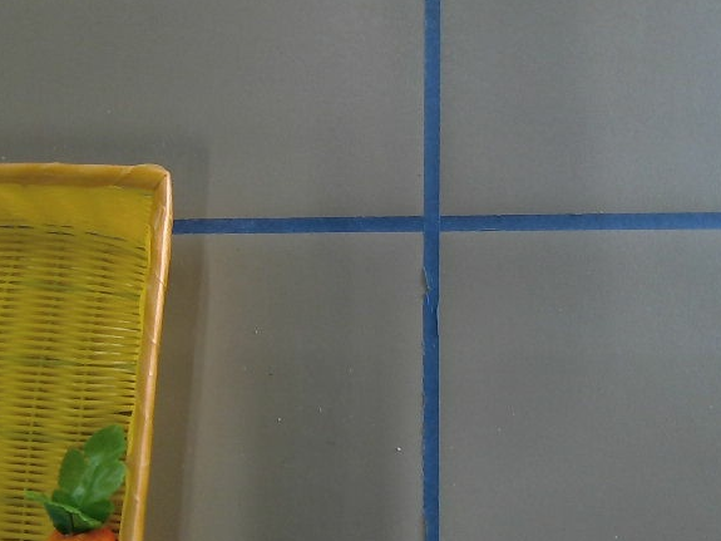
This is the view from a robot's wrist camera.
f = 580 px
Q1. Estimate the camera's range to pixel x=383, y=370.
A1. 36.8 cm

Q2. Please compute the straight-line distance between pixel x=383, y=370 and pixel x=15, y=60.
A2. 33.9 cm

Q3. Tell me the distance from the camera to pixel x=248, y=156.
A3. 38.9 cm

Q4. Checking: how far is pixel x=166, y=112 from my camera right now?
A4. 39.9 cm

Q5. Depth-wise, how much farther is pixel x=15, y=60 than pixel x=625, y=490?
A5. 7.1 cm

Q6. Measure the straight-line distance from pixel x=246, y=281 to pixel x=248, y=156.
A6. 8.4 cm

Q7. I want to know how far pixel x=246, y=281 is from the camera.
A7. 38.2 cm

Q8. What is the depth value of pixel x=626, y=373?
A8. 35.0 cm

